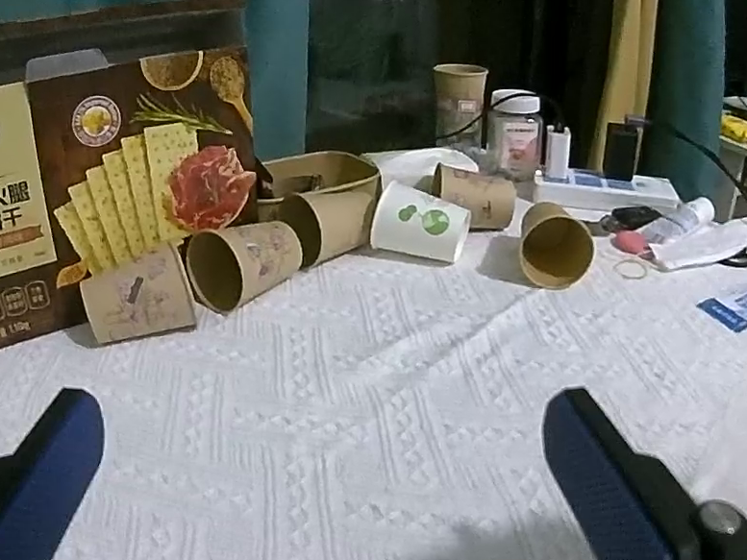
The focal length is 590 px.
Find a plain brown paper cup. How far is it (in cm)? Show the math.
Position in the image: (234, 262)
Opposite edges: (239, 227), (251, 298)
Size in pixels = sqrt((251 - 239)^2 + (298 - 227)^2) = 72 px
Physical size ≈ 6.1 cm
Depth = focal length * physical size / size in pixels = 590 * 6.1 / 72 = 50.0 cm
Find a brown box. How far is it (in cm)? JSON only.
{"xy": [10, 136], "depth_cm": 40.5}
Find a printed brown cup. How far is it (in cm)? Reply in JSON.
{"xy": [137, 297], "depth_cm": 44.3}
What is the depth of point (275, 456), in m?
0.35
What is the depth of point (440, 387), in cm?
41.0
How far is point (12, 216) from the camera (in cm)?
42.5
